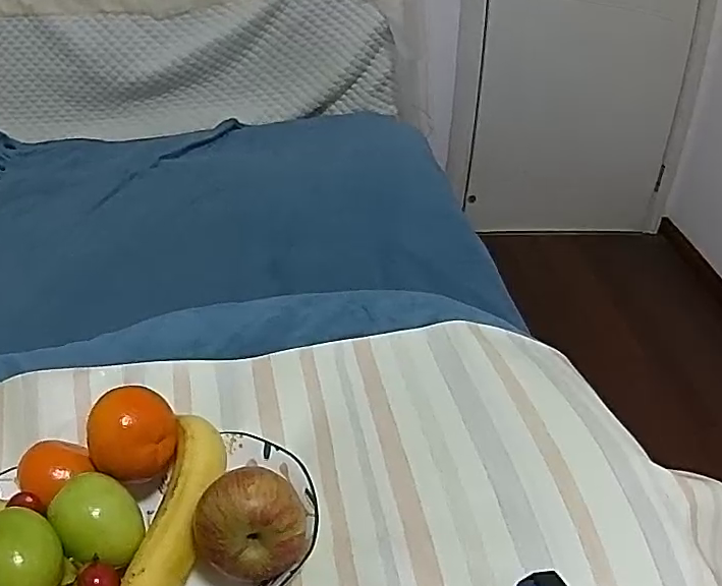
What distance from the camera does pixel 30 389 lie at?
44.1 cm

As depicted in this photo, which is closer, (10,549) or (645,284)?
(10,549)

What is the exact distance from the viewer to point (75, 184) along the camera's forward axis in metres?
1.314

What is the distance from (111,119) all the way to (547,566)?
1.532 meters

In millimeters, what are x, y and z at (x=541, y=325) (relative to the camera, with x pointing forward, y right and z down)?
(1753, 519, 78)

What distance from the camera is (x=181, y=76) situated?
1493mm

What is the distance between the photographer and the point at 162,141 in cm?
147.8

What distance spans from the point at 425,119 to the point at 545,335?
0.685m

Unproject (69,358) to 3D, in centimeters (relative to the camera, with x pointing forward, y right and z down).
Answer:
(46.9, -23.5, 4.9)

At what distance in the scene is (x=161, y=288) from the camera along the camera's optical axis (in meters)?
1.055

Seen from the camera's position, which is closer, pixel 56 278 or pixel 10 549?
pixel 10 549

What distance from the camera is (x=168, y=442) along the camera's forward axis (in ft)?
1.251

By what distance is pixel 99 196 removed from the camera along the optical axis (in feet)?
4.215

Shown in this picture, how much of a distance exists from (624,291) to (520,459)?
5.686 ft

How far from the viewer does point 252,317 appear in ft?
1.728

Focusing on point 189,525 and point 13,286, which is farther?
point 13,286

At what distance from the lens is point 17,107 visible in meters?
1.423

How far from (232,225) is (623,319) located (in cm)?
123.7

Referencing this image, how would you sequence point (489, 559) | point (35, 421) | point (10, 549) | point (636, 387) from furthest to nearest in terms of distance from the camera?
point (636, 387) > point (35, 421) > point (489, 559) > point (10, 549)

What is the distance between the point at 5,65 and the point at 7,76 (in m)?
0.032

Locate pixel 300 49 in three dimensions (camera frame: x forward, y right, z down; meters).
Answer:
(1.515, -0.130, -0.626)

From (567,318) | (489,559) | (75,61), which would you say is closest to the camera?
(489,559)

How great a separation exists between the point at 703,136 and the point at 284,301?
1954 mm
